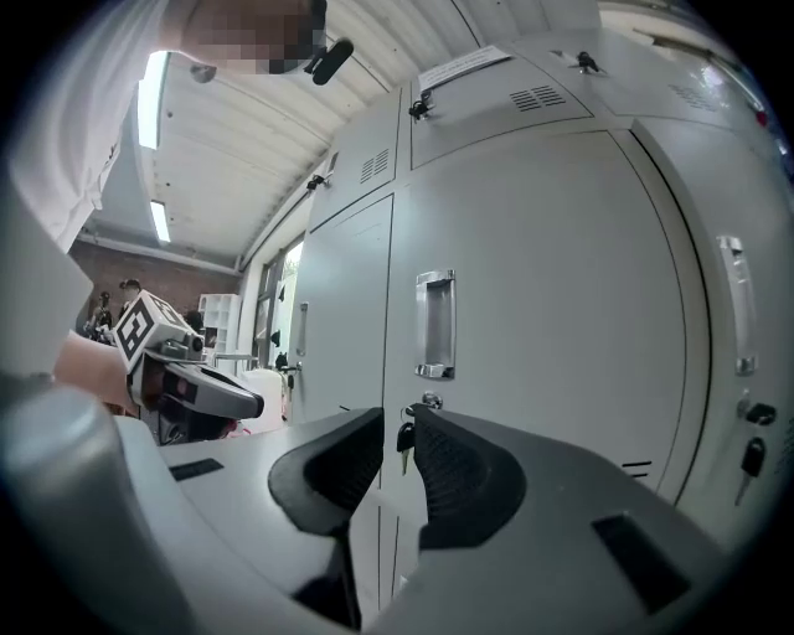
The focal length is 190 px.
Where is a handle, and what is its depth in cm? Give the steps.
Position in the image: (434, 324)
Endpoints: (436, 270), (436, 378)
Span in the image = 378 − 270 = 108 px
True span ≈ 11.0 cm
Distance = focal length × true span ÷ span in the image = 190 × 11.0 ÷ 108 = 19.4 cm
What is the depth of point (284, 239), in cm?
242.0
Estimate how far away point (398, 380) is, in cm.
20.4
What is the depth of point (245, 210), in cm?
195.5
